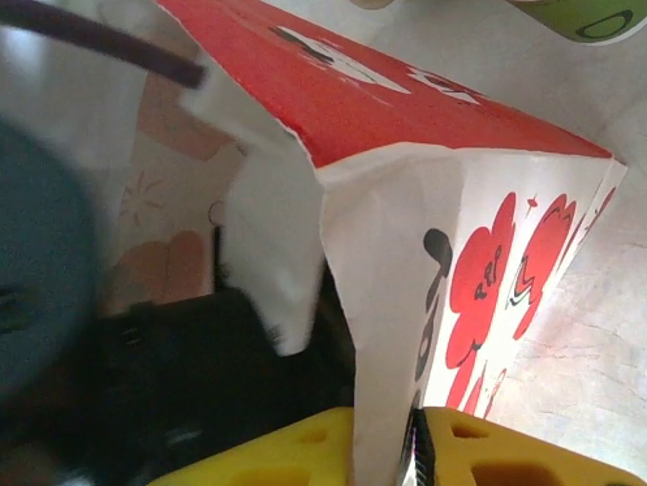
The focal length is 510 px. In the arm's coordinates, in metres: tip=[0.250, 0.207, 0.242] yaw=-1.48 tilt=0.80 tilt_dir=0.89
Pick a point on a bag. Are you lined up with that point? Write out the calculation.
Bag: pixel (448, 206)
Spot straight below the gripper: (640, 325)
Gap right in the image: about 0.012 m, ignoring height (the point only appears left of the landing spot because of the viewpoint)
Gap up in the image: about 0.040 m
Image right, in the arm's axes = (cos(yaw), sin(yaw)) = (cos(-1.48), sin(-1.48)) = (0.091, -0.996)
Image up, in the arm's axes = (-sin(yaw), cos(yaw)) = (0.996, 0.091)
Move = gap right * image right + gap up * image up = 0.012 * (0.091, -0.996) + 0.040 * (0.996, 0.091) = (0.041, -0.008) m
Goal = tip + move = (0.250, 0.207) + (0.041, -0.008) = (0.291, 0.199) m
Distance to move = sqrt(0.041^2 + (-0.008)^2) = 0.042 m
Lined up (within 0.02 m)? 0.042 >= 0.02, so no
